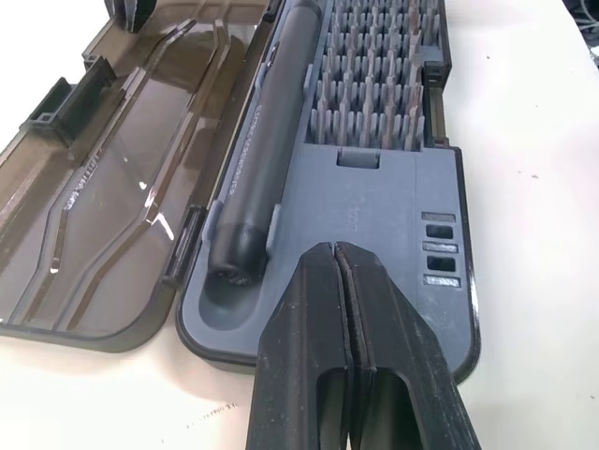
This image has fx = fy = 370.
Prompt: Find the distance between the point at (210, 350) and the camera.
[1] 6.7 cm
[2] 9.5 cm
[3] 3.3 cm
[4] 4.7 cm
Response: [2] 9.5 cm

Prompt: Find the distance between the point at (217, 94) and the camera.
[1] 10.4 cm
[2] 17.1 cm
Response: [2] 17.1 cm

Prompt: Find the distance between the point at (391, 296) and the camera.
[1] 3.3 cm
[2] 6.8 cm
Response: [2] 6.8 cm

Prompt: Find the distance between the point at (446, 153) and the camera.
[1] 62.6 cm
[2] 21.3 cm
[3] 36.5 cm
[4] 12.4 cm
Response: [4] 12.4 cm

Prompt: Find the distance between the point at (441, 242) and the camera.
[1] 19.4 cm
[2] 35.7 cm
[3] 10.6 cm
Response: [3] 10.6 cm

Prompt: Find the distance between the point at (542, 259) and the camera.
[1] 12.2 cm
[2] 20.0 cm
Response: [1] 12.2 cm

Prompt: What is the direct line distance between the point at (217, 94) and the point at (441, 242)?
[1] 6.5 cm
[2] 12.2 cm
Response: [2] 12.2 cm

